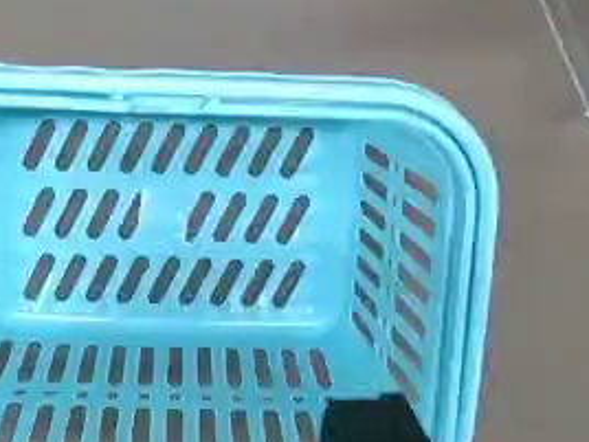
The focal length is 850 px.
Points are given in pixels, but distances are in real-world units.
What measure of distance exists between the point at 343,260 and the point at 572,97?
19.2 cm

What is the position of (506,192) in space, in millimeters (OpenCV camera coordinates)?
(146, -21, 613)

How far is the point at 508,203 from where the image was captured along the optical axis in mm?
615

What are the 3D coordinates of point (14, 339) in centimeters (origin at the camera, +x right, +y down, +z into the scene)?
(-19.2, 8.1, 57.4)

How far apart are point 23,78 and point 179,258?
0.241 metres

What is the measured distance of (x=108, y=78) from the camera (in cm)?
38.3

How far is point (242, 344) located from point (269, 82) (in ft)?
0.840

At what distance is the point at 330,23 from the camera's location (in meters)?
0.565

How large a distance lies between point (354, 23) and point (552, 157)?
0.552 feet

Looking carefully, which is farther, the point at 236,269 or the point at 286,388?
the point at 236,269

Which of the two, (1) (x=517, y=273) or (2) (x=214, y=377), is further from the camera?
(1) (x=517, y=273)

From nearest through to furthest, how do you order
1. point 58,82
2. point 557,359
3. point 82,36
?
1. point 58,82
2. point 82,36
3. point 557,359

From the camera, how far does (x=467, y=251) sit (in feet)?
1.402

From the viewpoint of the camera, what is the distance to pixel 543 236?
0.625 m

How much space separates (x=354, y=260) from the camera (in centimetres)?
59.3

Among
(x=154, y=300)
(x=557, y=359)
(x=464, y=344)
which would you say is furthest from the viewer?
(x=557, y=359)

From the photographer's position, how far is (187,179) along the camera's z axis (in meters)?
0.580

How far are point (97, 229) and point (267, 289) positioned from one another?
126 millimetres

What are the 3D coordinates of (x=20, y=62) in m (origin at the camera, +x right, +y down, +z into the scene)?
(-0.183, -0.105, 0.546)

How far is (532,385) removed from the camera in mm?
657

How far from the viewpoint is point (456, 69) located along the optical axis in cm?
58.4

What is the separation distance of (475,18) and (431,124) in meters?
0.198

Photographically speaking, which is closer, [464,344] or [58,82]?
[58,82]
